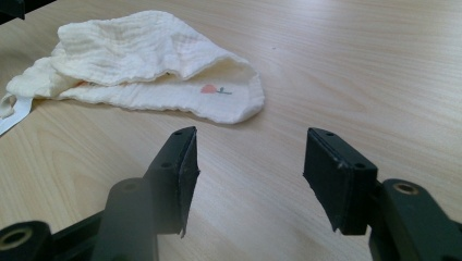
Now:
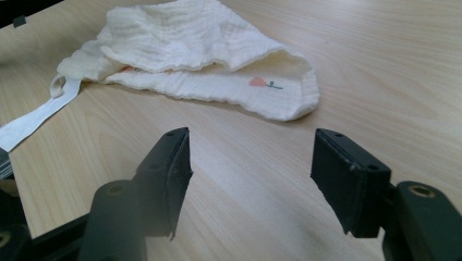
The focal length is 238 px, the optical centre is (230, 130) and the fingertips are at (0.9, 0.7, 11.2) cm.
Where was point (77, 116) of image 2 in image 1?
[29, 135]
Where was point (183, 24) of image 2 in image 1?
[137, 37]
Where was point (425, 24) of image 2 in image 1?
[358, 29]
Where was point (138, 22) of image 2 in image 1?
[92, 37]
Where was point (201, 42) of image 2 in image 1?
[154, 54]
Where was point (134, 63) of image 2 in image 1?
[88, 78]
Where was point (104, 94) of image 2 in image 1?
[58, 110]
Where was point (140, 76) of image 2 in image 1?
[94, 90]
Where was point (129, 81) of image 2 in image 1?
[83, 95]
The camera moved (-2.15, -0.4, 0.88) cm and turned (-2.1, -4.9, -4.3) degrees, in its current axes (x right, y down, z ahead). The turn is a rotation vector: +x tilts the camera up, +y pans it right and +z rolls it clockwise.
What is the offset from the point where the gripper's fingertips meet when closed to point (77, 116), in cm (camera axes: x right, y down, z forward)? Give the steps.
Match in image 1: (29, 135)
Lens distortion: small, but the parallax is too slight for a reliable depth
Estimated depth ≈ 22.1 cm
Right of the camera = (x - centre x) × depth / focal length = (77 - 230) × 22.1 / 238 = -14.2 cm
Down from the camera = (y - centre y) × depth / focal length = (116 - 130) × 22.1 / 238 = -1.3 cm
From the fingertips = (right, down, depth) - fingertips = (-14.2, -1.3, 22.1) - (0.9, 0.7, 11.2) = (-15.1, -2.0, 10.9) cm
Between the fingers? no
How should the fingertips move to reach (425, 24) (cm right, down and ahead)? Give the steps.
Match in image 1: (358, 29)
Lens distortion: small
Corrected for the turn = (358, 29) rotated by (2.1, 4.9, 4.3) degrees = (396, 24)
Parallax in x = 396 - 425 = -29 px
Pixels from centre = 396 - 230 = 166 px
Depth = (focal length × move right - pixels from centre × move ahead) / parallax = (238 × (-2.15) - 166 × 0.88) / (-29) = (-511.7 - 146.08) / (-29) = -657.78 / (-29) = 22.7 cm
Right of the camera ≈ 18.8 cm
Down from the camera ≈ -10.2 cm
From the fingertips = (right, down, depth) - fingertips = (18.8, -10.2, 22.7) - (0.9, 0.7, 11.2) = (17.9, -10.9, 11.5) cm
Between the fingers? no
